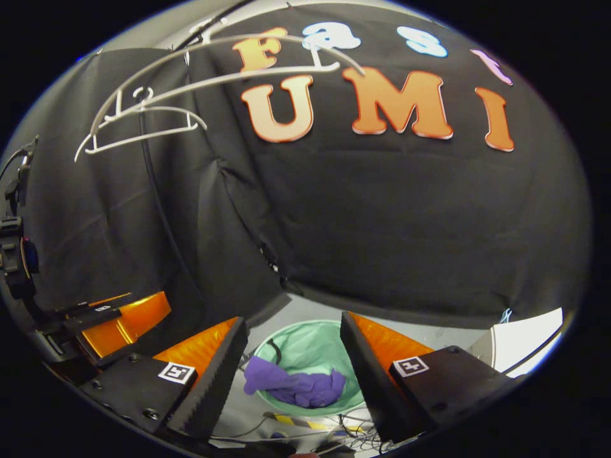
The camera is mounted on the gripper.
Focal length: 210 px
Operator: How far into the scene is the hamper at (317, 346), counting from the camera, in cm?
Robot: About 64cm
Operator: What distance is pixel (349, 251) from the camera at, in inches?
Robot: About 38in
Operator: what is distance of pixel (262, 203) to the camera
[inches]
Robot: About 42in
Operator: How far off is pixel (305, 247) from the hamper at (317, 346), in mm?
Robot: About 574mm
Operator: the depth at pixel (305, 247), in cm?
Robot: About 106cm
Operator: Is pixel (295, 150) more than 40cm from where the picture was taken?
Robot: Yes
